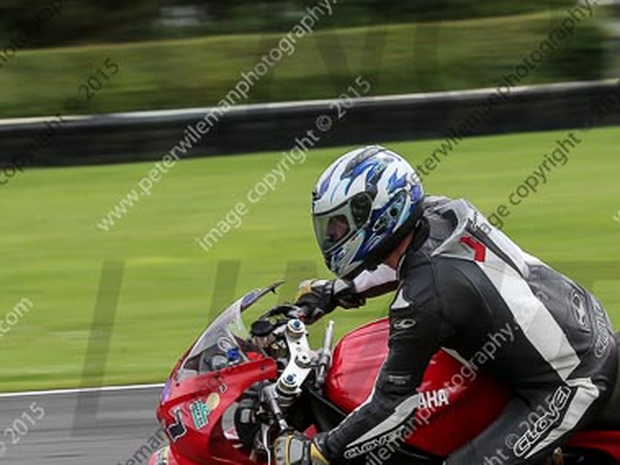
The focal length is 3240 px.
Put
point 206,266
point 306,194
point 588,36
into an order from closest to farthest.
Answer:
point 206,266
point 306,194
point 588,36

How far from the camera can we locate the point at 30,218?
35347 millimetres

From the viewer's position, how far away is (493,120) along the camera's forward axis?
4323 cm

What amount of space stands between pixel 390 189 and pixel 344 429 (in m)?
0.88

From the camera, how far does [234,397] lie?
11.9 meters

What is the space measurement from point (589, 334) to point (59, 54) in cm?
3899

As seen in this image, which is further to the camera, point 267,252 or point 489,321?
point 267,252

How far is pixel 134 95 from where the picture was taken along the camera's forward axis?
50.4 metres

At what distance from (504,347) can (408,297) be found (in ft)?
1.55

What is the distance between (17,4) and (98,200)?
26316mm

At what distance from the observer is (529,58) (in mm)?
53201

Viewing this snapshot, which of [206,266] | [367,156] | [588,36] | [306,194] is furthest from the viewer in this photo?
[588,36]

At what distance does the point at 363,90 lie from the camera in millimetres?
52277

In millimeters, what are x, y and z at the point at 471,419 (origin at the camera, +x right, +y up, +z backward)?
(598, -692, -11967)

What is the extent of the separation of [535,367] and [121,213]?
2377cm

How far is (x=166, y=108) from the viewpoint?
5056 centimetres

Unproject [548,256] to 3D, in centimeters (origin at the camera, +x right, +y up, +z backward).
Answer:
(213, -21, -2895)

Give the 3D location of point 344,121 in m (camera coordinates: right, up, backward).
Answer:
(0.44, 1.43, -41.98)

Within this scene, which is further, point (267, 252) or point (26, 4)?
point (26, 4)

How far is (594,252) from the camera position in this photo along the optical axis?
29.0m

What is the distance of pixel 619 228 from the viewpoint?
31.3 m

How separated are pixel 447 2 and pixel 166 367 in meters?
43.4

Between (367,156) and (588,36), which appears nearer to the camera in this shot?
(367,156)
